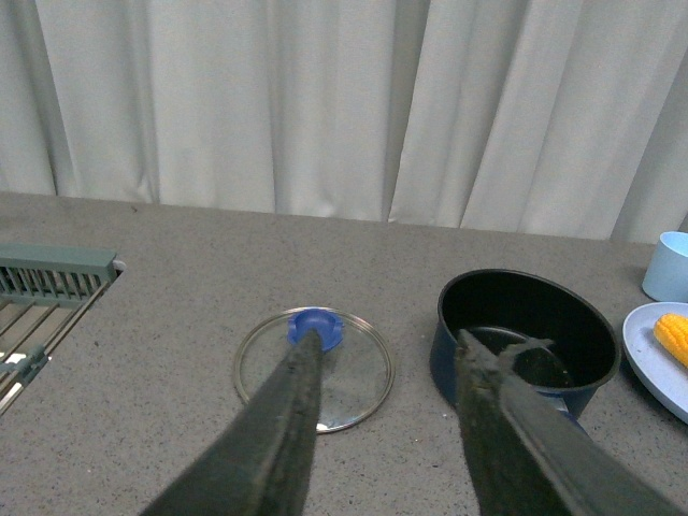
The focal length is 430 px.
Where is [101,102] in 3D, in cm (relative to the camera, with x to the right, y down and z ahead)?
(-37.5, -25.1, 65.8)

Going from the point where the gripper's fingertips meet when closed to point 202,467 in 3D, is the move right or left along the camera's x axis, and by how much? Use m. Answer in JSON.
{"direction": "left", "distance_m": 0.030}

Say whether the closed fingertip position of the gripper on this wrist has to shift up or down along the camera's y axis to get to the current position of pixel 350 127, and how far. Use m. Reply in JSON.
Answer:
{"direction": "up", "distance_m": 0.228}

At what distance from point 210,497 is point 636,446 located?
48.4cm

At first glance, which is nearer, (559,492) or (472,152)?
(559,492)

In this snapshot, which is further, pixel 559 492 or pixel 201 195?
pixel 201 195

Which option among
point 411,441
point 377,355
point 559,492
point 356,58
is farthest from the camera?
point 356,58

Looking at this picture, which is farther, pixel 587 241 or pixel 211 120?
pixel 587 241

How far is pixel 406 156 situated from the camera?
663 millimetres

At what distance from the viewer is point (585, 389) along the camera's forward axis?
0.35m

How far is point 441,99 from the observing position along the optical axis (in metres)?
0.62

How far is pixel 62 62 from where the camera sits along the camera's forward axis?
0.62 metres

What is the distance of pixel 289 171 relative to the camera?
28.12 inches

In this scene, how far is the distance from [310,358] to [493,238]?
2.289 feet

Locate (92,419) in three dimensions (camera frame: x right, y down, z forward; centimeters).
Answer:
(-23.0, 14.3, 39.1)

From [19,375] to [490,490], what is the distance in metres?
0.53

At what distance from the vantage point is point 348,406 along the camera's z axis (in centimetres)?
42.1

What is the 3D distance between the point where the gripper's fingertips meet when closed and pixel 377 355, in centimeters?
38.9

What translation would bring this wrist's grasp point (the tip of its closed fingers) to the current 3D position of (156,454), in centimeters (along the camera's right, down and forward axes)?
(-17.1, 14.5, 26.5)

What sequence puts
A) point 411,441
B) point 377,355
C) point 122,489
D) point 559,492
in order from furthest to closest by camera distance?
1. point 377,355
2. point 411,441
3. point 122,489
4. point 559,492

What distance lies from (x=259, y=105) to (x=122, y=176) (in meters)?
0.28

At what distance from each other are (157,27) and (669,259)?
2.543 feet

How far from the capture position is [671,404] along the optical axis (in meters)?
0.42

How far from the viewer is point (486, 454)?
0.08m

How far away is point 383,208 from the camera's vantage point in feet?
2.42

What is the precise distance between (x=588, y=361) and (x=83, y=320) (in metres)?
0.56

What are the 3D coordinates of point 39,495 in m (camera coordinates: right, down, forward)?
(-0.238, 0.180, 0.333)
